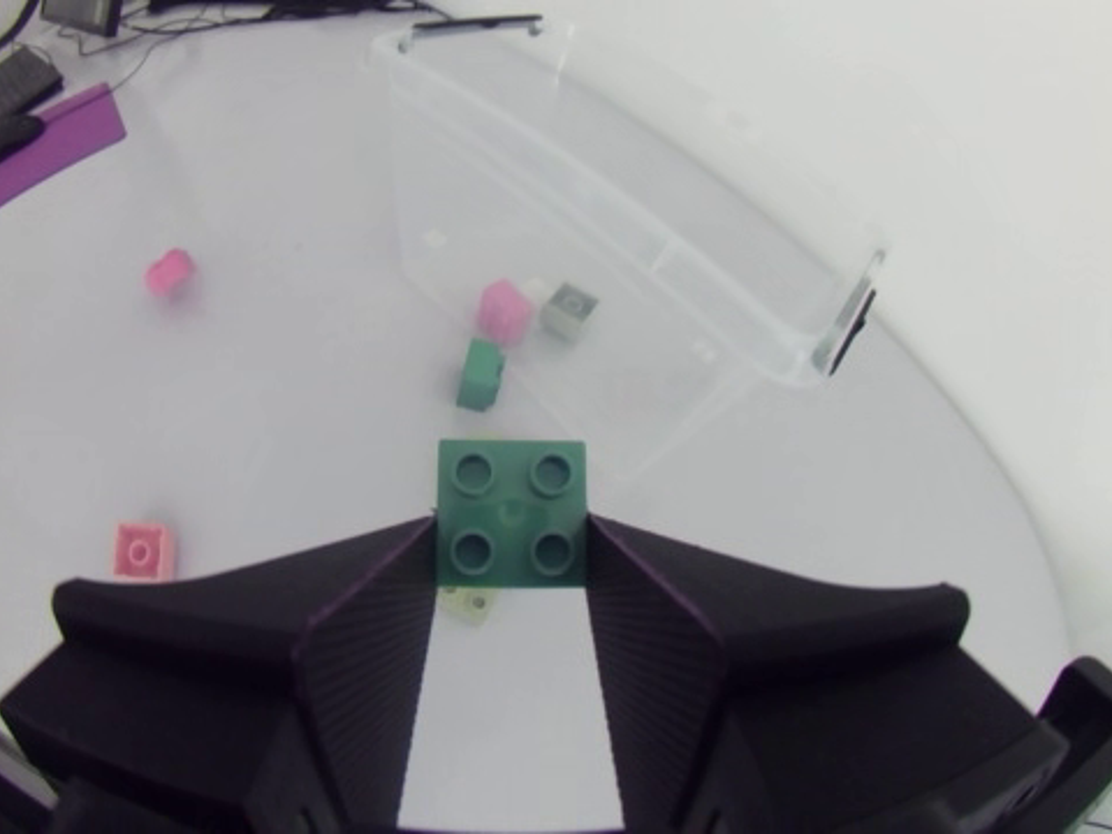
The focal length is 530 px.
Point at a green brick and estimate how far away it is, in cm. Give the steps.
Location: (510, 483)
Edges: (513, 441), (513, 587)
Apparent span = 587 − 441 = 146 px
Physical span ≈ 3.0 cm
Distance from the camera = focal length × physical span / apparent span = 530 × 3.0 / 146 = 10.9 cm
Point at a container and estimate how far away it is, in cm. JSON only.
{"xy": [589, 177], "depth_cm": 18.8}
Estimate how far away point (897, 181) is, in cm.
42.0
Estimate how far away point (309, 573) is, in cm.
6.1
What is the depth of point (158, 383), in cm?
28.9
